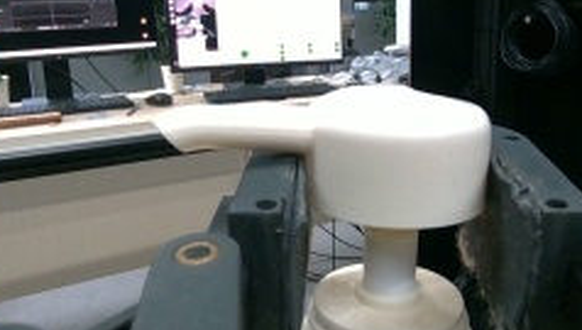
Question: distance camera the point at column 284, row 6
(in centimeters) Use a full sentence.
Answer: The depth of the point at column 284, row 6 is 182 centimeters.

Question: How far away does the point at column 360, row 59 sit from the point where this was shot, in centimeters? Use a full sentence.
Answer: The point at column 360, row 59 appears at a camera distance of 203 centimeters.

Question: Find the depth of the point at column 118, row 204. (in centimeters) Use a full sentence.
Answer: Along the camera's viewing axis, the point at column 118, row 204 is 149 centimeters out.

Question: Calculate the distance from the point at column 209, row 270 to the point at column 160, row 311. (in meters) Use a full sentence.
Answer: A string stretched from the point at column 209, row 270 to the point at column 160, row 311 would measure 0.01 meters.

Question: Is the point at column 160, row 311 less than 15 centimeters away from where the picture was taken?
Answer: yes

